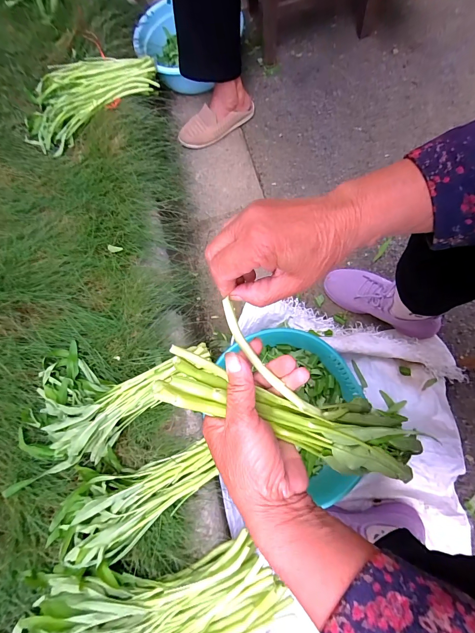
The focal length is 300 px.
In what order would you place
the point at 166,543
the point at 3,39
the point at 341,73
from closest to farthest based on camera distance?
1. the point at 166,543
2. the point at 341,73
3. the point at 3,39

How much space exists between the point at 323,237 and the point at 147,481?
0.49 m

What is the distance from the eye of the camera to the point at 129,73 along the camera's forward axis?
774 millimetres

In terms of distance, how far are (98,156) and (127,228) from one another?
198 mm

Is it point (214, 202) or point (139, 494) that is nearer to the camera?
point (139, 494)

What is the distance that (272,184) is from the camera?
81.7cm

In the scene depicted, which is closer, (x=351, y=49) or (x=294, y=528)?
(x=294, y=528)

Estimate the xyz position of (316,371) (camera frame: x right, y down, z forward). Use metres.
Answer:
(0.163, 0.114, 0.626)

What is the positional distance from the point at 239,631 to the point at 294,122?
1.10m

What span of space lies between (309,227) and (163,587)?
555mm

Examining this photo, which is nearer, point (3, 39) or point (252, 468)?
point (252, 468)

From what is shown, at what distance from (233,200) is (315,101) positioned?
0.38 metres

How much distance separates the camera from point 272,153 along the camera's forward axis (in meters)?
0.83

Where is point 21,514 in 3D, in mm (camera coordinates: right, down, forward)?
(-391, 358, 558)

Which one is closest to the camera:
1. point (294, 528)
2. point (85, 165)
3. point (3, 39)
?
point (294, 528)

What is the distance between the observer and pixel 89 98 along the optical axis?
79.2 centimetres

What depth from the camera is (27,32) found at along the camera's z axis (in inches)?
40.06

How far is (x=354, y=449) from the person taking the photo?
0.881 ft

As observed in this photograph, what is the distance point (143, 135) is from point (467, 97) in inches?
32.67

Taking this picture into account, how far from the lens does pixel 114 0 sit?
0.88 metres

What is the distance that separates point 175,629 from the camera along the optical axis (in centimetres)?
44.6

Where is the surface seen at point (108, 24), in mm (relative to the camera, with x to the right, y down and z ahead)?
(-364, -824, 837)

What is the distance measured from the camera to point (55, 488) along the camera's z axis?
56.8cm
